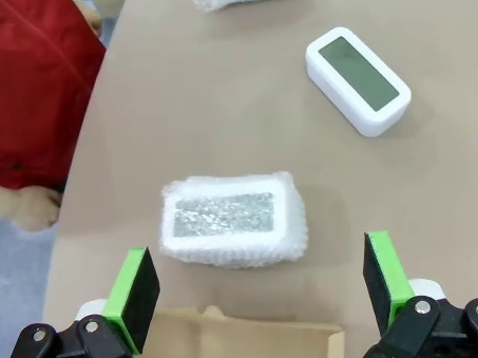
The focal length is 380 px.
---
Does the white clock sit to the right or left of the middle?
Right
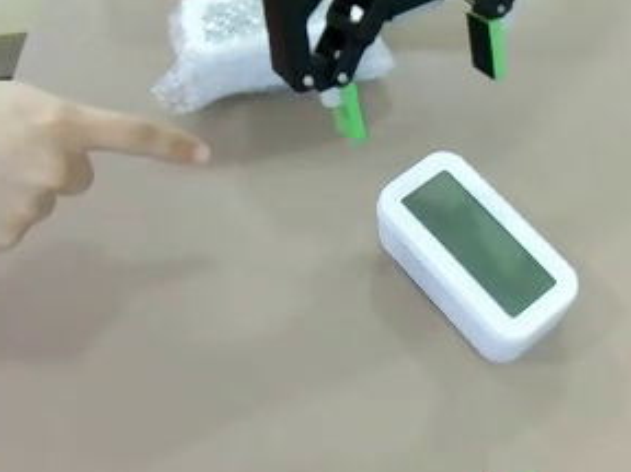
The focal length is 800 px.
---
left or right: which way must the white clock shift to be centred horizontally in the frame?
Left
